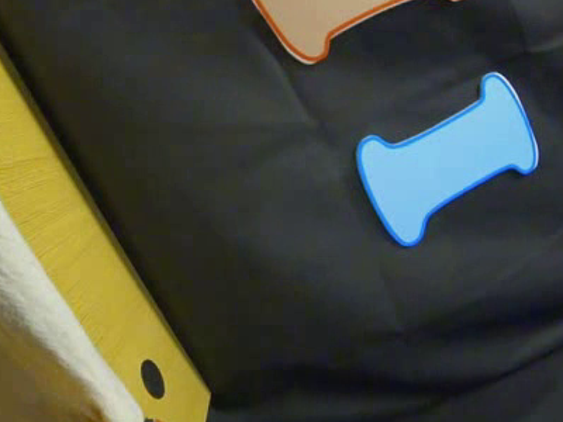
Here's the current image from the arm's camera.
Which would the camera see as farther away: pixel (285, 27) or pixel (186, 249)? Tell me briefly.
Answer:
Between pixel (285, 27) and pixel (186, 249), the more distant from the lens is pixel (186, 249).
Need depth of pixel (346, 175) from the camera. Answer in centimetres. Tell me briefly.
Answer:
Seen from the camera, pixel (346, 175) lies at a depth of 52.6 cm.
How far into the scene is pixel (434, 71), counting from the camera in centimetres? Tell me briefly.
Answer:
Relative to the camera, pixel (434, 71) sits at a depth of 50.2 cm.
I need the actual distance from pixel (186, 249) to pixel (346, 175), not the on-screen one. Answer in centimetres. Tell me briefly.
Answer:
The distance separating pixel (186, 249) and pixel (346, 175) is roughly 22.4 cm.
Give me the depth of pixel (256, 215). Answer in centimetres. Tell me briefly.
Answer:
From where the picture was taken, pixel (256, 215) is about 53.6 cm away.
